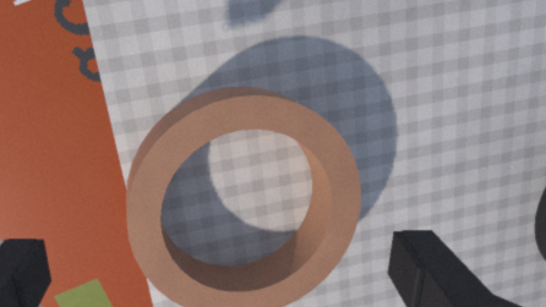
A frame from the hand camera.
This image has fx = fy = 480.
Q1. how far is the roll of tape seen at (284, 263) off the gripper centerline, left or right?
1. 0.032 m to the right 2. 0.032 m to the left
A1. 1.

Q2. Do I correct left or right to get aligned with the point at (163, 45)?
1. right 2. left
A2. 2.

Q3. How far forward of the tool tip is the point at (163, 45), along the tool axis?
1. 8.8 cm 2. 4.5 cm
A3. 1.

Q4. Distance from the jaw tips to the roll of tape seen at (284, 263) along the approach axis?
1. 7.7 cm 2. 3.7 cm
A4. 1.

